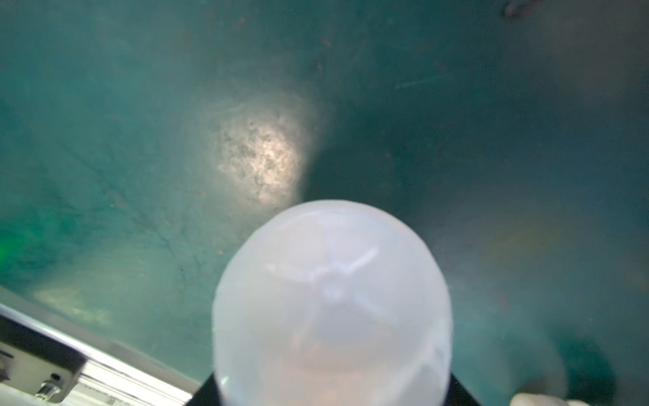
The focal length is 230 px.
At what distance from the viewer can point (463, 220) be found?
86 mm

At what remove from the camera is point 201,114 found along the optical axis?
0.079 metres

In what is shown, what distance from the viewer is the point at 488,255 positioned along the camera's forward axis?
3.63 inches

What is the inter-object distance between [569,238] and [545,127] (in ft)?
0.149

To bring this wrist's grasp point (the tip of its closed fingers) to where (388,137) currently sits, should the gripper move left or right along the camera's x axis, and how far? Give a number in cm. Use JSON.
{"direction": "right", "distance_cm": 2.2}

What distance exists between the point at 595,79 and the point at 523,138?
0.021 metres

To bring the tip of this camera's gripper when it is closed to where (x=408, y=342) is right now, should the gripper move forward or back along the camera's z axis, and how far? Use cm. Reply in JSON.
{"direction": "back", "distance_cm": 3.3}

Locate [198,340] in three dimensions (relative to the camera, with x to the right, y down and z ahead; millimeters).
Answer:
(-80, 90, 143)

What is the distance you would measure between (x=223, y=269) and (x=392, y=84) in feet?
0.350

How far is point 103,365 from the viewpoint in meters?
0.167

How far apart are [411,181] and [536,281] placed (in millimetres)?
71

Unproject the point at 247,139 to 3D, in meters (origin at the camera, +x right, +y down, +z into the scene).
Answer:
(-0.028, -0.016, 0.081)

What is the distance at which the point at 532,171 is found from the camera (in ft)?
0.248

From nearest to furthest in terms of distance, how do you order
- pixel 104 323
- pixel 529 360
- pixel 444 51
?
pixel 444 51
pixel 529 360
pixel 104 323

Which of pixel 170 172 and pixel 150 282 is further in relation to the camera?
pixel 150 282

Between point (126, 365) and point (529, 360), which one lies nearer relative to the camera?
point (529, 360)

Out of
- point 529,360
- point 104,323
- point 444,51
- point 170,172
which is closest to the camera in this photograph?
point 444,51

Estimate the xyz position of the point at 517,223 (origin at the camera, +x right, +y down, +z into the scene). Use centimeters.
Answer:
(7.1, 1.3, 8.5)

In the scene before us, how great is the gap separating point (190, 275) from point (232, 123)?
8.2 cm

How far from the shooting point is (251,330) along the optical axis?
0.062m

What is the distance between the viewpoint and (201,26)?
6.7 cm

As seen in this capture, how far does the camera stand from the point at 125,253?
0.115 meters

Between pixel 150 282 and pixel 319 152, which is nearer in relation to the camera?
pixel 319 152

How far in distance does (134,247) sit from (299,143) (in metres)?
0.101

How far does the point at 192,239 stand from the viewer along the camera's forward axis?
105 mm

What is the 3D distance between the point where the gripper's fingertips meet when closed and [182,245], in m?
0.073

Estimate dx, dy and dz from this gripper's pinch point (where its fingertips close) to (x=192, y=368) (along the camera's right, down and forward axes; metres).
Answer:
(-0.093, 0.069, 0.066)
